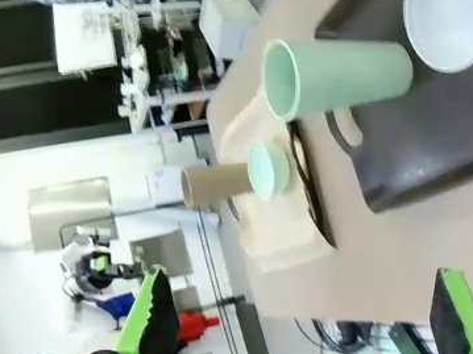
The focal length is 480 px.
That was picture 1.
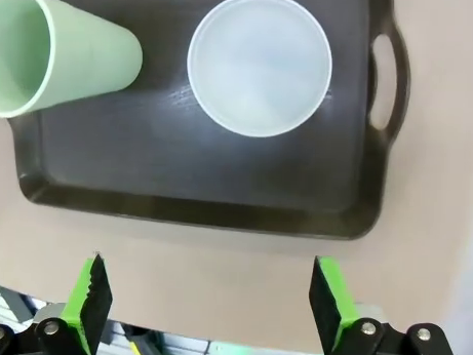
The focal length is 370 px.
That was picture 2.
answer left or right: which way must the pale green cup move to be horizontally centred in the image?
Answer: right
